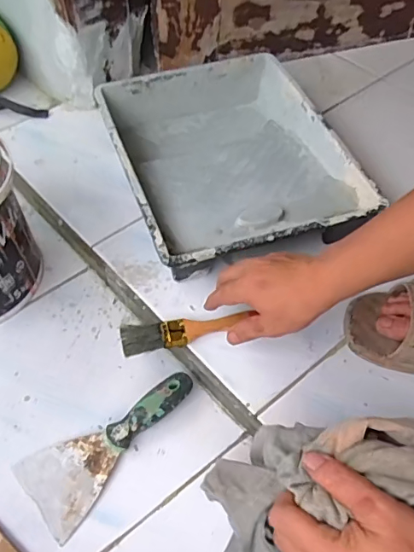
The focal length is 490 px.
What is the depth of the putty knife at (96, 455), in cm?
50.6
